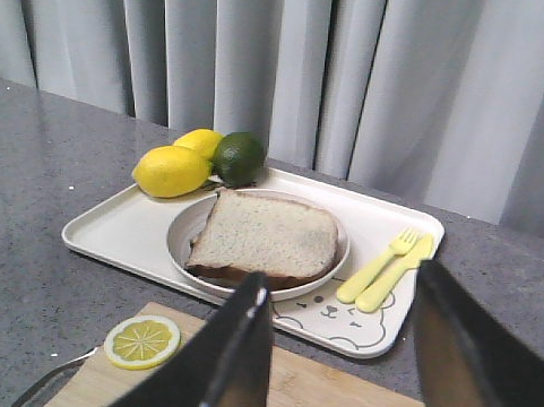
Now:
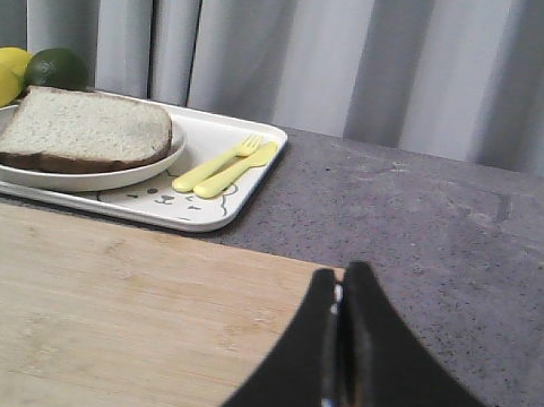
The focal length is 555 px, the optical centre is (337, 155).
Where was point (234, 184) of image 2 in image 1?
[392, 293]
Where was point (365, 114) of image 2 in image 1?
[526, 201]
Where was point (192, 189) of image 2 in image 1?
[354, 300]
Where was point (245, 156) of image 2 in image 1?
[403, 255]
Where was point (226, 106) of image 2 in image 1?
[383, 180]
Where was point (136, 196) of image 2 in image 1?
[304, 305]
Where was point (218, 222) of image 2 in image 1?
[379, 350]
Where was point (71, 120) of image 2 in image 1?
[253, 228]
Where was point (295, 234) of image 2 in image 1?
hidden
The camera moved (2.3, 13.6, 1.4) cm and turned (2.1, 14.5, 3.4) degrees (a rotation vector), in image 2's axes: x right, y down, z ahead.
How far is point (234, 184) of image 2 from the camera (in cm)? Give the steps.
In image 1: (392, 293)
Lens distortion: small
Without the rotation = (392, 293) rotated by (-2.1, -14.5, -3.4) degrees = (259, 316)
Parallax in y = 316 - 184 = 132 px
Pixels from centre = 316 - 155 = 161 px
Depth = (focal length × move down - pixels from centre × move ahead) / parallax = (555 × 13.6 - 161 × 1.4) / 132 = (7548 - 225.4) / 132 = 7322.6 / 132 = 55.5 cm
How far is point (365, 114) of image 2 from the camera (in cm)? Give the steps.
In image 1: (526, 201)
Lens distortion: small
Without the rotation = (526, 201) rotated by (-2.1, -14.5, -3.4) degrees = (382, 212)
Parallax in y = 212 - 114 = 98 px
Pixels from centre = 212 - 155 = 57 px
Depth = (focal length × move down - pixels from centre × move ahead) / parallax = (555 × 13.6 - 57 × 1.4) / 98 = (7548 - 79.8) / 98 = 7468.2 / 98 = 76.2 cm
